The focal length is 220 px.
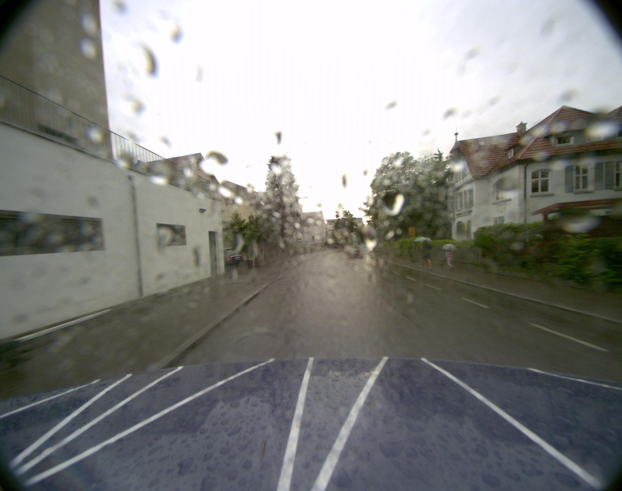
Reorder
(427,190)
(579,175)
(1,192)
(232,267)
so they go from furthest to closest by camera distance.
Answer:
(427,190) > (579,175) > (232,267) > (1,192)

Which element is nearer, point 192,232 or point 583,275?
point 583,275

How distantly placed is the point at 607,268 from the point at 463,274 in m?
5.07

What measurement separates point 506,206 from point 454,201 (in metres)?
8.66

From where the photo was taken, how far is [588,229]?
6.90 metres

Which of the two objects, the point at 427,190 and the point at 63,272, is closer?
the point at 63,272

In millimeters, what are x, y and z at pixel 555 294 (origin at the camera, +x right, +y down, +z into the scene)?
(7208, 1363, 6476)

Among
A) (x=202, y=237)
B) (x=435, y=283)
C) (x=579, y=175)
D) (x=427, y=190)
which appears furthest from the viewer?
(x=427, y=190)

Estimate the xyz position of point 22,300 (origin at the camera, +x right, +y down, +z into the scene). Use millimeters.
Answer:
(-4891, 880, 3684)

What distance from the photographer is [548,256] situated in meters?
7.10

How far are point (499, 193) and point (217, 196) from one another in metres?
29.6

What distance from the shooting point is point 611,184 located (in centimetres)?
1586

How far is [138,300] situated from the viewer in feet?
19.1

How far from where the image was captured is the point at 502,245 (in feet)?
28.8

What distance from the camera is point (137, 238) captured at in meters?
6.04

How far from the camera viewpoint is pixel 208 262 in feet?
31.8

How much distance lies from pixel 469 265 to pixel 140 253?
13665mm

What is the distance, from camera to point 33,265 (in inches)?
151

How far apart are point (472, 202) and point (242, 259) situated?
23.6m

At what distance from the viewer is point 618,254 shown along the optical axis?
17.4 feet

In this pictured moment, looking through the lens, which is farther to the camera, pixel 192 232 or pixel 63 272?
pixel 192 232

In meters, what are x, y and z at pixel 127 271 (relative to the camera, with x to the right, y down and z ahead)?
(-4.81, 0.61, 5.69)

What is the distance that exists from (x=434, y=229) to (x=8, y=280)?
38.5 metres
